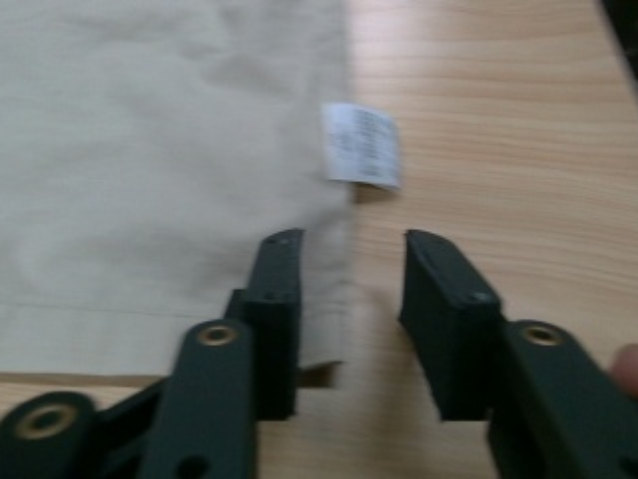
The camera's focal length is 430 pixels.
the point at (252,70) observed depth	0.16 meters
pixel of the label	(359,146)
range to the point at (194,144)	0.14 meters
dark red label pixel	Dark red label not visible
